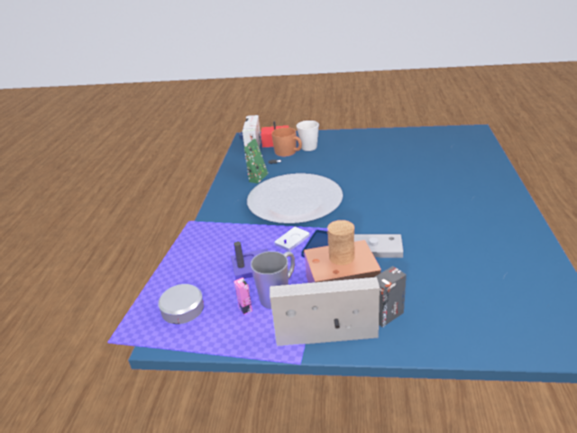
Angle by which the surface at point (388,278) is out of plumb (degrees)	89
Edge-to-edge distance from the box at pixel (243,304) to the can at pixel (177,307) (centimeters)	6.9
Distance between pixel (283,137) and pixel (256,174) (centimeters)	17.4
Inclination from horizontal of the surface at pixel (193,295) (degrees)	1
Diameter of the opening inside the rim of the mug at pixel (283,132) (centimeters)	7.1
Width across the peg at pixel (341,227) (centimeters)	5.0
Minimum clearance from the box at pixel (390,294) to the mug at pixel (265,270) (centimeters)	15.7
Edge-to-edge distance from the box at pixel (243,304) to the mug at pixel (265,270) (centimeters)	1.7
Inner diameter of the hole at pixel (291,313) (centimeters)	1.8
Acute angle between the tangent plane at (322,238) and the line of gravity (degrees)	89
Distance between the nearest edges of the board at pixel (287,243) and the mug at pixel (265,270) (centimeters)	10.0
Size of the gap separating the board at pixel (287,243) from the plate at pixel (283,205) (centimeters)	1.1
